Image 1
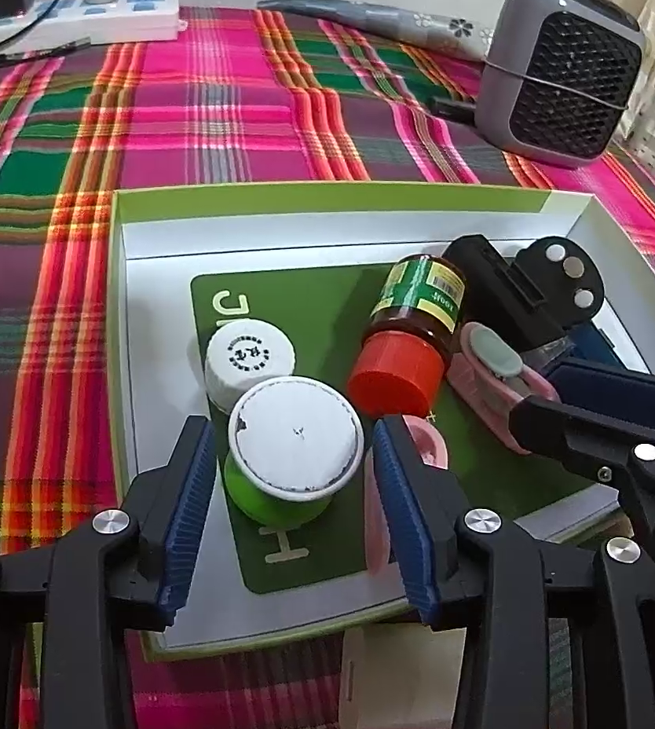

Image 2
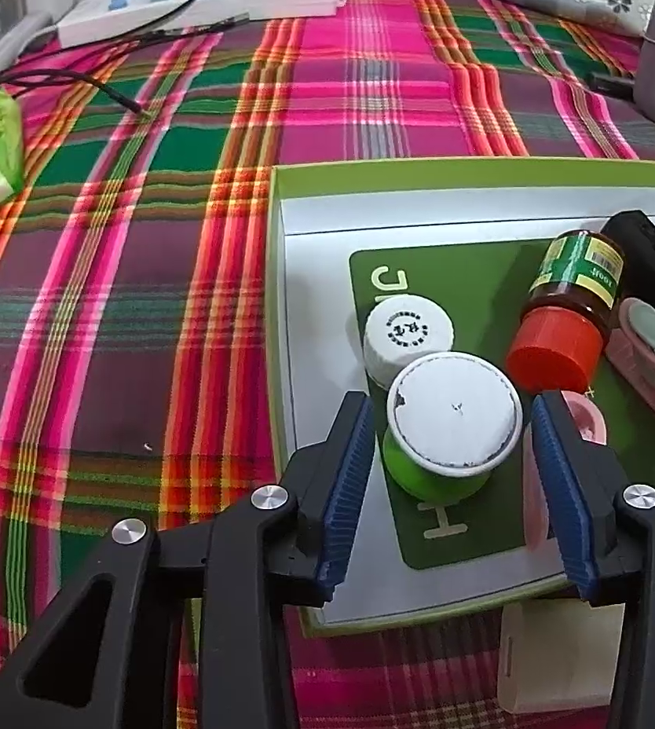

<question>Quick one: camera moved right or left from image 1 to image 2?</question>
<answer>left</answer>
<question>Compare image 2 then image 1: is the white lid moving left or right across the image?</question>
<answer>left</answer>
